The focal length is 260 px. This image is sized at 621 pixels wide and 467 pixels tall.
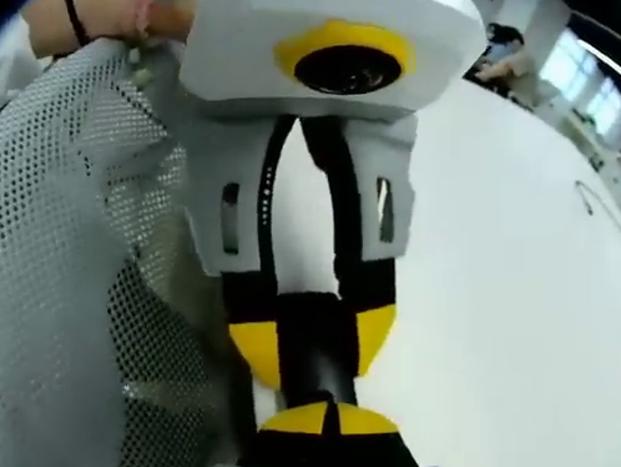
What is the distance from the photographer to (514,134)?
1.328 feet

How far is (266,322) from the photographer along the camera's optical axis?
3.90 inches

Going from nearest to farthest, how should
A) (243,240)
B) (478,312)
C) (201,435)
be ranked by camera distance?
(243,240) < (201,435) < (478,312)

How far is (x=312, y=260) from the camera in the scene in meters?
0.176

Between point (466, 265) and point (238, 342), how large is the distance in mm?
183

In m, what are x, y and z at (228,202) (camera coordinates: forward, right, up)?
(0.092, -0.029, 0.011)

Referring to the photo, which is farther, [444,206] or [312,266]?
[444,206]

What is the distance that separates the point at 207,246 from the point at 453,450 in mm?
181

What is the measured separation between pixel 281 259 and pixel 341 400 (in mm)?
98

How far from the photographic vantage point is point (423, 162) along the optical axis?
0.855 feet

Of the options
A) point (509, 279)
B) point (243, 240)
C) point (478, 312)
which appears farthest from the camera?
point (509, 279)

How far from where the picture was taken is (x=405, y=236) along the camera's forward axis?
0.102 meters

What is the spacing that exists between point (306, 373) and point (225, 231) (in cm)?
7.3

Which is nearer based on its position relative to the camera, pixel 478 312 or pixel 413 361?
pixel 413 361

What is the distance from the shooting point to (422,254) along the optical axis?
7.46 inches

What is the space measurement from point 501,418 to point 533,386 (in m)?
0.047

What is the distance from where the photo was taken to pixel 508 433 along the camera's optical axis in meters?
0.107

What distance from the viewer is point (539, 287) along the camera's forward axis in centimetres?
18.5

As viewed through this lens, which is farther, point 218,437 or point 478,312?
point 478,312

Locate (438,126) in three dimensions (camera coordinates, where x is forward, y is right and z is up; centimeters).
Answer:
(32.4, 17.6, 15.9)

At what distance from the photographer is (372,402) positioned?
0.409 ft

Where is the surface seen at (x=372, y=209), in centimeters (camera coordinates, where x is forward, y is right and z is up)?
(9.9, 2.3, 1.0)

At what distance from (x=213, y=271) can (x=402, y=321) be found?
122 mm
